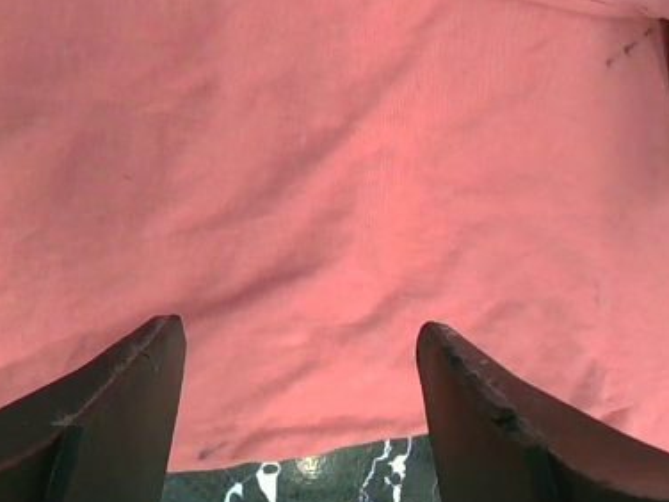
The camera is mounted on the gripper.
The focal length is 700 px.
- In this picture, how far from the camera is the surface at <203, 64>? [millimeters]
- 233 mm
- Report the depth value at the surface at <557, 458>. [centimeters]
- 7.8 cm
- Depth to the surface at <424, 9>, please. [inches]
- 10.7 in
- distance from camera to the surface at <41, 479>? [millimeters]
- 71 mm
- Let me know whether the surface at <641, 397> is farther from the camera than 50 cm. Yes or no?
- no
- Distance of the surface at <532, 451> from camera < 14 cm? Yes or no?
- yes
